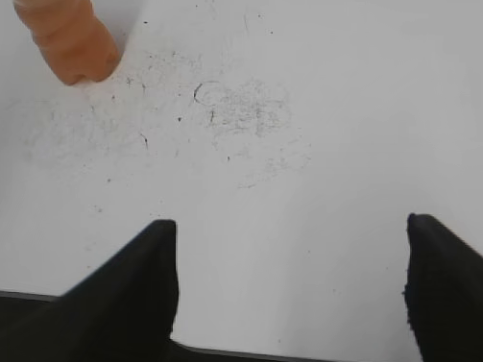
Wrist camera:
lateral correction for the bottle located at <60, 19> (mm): 176 to the left
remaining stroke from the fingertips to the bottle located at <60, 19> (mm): 288
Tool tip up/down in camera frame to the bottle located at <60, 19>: up
